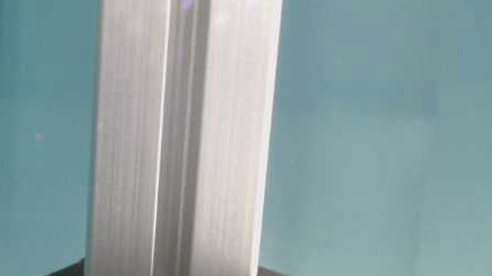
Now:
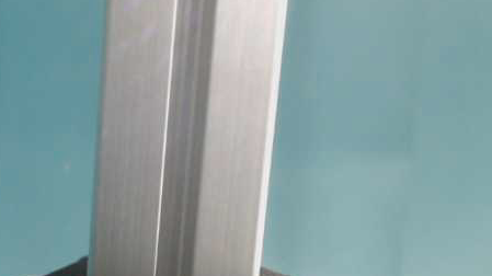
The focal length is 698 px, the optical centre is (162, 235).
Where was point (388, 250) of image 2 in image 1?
[402, 227]
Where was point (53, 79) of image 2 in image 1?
[26, 41]
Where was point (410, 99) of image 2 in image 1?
[427, 58]
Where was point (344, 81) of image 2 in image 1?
[353, 39]
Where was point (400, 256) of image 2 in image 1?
[416, 235]
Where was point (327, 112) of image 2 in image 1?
[334, 74]
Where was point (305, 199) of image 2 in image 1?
[310, 173]
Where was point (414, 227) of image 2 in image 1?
[432, 202]
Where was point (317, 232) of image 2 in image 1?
[323, 209]
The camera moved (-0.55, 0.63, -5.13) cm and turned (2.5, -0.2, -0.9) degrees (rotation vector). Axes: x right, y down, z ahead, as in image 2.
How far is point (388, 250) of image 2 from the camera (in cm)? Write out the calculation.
Match in image 1: (402, 227)
Lens distortion: small
Corrected for the turn = (402, 227) rotated by (-2.5, 0.2, 0.9) degrees = (405, 261)
Parallax in x = 405 - 388 = 17 px
Pixels from centre = 405 - 162 = 243 px
Depth = (focal length · move right - pixels from centre · move ahead) / parallax = (698 · (-0.55) - 243 · (-5.13)) / 17 = (-383.9 - (-1246.59)) / 17 = 862.69 / 17 = 50.7 cm
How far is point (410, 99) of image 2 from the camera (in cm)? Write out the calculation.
Match in image 1: (427, 58)
Lens distortion: small
Corrected for the turn = (427, 58) rotated by (-2.5, 0.2, 0.9) degrees = (430, 94)
Parallax in x = 430 - 410 = 20 px
Pixels from centre = 430 - 162 = 268 px
Depth = (focal length · move right - pixels from centre · move ahead) / parallax = (698 · (-0.55) - 268 · (-5.13)) / 20 = (-383.9 - (-1374.84)) / 20 = 990.94 / 20 = 49.5 cm
